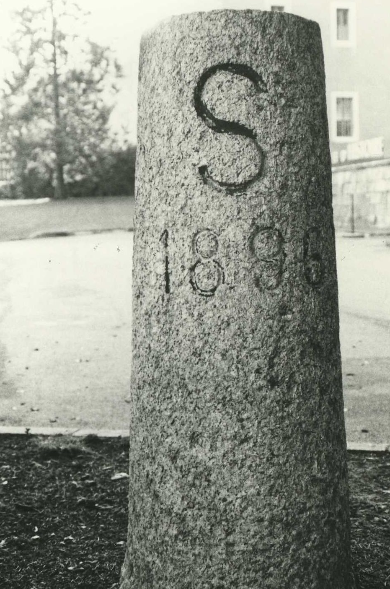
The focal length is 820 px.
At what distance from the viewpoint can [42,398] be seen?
5.89 metres

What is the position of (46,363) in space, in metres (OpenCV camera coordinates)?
(-1.16, 0.54, 6.44)

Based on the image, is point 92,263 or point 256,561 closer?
point 256,561

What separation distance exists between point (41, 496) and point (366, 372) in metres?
3.36

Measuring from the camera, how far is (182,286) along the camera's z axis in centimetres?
218

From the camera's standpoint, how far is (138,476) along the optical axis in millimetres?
2343

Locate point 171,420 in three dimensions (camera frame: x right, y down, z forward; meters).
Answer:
(-0.06, 0.34, 2.21)

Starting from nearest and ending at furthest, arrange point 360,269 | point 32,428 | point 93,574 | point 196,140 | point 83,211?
point 196,140 → point 93,574 → point 32,428 → point 83,211 → point 360,269

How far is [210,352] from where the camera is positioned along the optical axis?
2.15 meters

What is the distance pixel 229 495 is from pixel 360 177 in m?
6.03

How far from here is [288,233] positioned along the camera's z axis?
2.17 metres

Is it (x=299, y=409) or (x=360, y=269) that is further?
(x=360, y=269)

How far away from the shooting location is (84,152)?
18.4 ft

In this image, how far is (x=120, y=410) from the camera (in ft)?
18.3

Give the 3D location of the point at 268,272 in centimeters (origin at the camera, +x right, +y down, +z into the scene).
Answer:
(19, -6, 215)

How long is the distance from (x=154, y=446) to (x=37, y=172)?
3.90 m

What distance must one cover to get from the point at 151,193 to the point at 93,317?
4.65 metres

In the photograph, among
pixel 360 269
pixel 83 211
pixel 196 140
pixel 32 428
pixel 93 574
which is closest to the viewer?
pixel 196 140

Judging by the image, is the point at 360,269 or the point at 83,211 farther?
the point at 360,269

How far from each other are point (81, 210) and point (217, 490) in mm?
4017

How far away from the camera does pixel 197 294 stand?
2.16 m

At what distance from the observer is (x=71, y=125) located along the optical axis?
5727 millimetres

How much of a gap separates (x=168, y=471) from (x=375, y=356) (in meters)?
4.68
